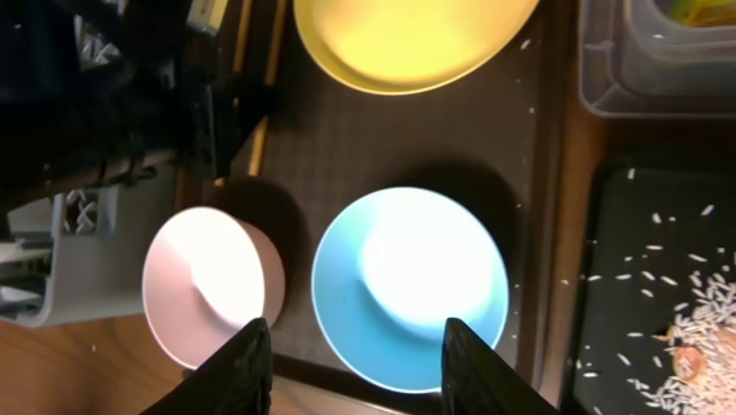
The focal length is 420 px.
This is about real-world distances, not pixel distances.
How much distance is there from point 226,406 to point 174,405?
0.010m

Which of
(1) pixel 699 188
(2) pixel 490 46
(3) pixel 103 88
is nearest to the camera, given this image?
(3) pixel 103 88

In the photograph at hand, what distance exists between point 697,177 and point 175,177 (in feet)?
1.275

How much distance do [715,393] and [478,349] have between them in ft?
0.748

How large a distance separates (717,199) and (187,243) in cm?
35.3

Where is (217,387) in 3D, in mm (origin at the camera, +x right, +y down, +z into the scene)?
(-25, 29, 68)

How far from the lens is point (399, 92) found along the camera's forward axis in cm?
28.8

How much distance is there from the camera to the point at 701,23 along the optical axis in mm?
226

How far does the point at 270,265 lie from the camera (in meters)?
0.303

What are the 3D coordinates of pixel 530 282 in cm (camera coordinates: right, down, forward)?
(10.1, 4.6, 26.6)

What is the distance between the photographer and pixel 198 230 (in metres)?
0.328

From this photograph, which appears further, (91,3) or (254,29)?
(254,29)

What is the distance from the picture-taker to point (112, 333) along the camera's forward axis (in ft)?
1.335

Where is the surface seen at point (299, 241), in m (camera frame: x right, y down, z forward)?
(-0.054, 0.027, 0.330)

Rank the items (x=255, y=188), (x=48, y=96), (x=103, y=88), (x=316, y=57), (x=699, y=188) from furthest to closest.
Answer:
1. (x=255, y=188)
2. (x=316, y=57)
3. (x=699, y=188)
4. (x=103, y=88)
5. (x=48, y=96)

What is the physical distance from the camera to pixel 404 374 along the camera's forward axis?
27.0 cm

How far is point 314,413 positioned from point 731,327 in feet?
0.874

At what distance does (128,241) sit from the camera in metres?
0.346

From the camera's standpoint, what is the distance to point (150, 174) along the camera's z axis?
10.28 inches

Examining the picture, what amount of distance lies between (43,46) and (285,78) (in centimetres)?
18.9

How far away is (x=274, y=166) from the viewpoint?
13.49 inches

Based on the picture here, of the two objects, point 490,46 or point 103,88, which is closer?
point 103,88

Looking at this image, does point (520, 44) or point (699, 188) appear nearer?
point (699, 188)
